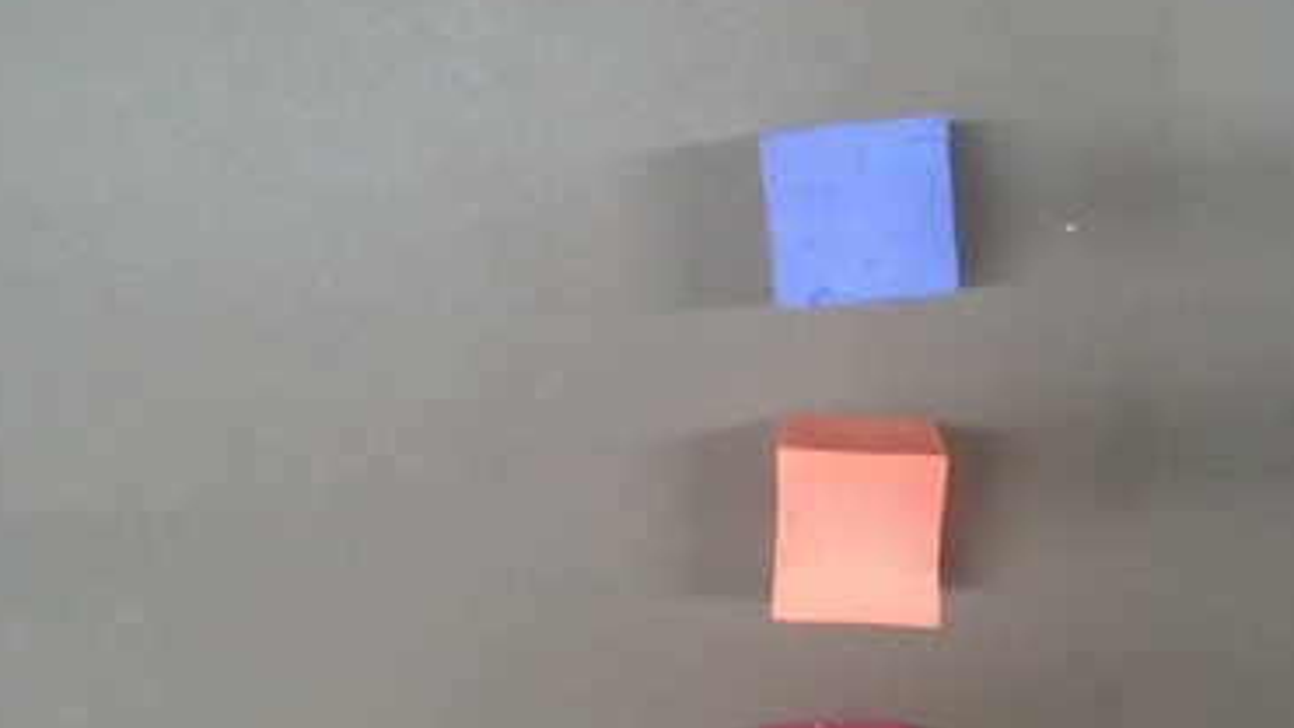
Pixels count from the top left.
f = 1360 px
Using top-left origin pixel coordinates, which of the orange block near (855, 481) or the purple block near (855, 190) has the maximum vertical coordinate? the orange block
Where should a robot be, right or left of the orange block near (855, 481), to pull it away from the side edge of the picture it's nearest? left
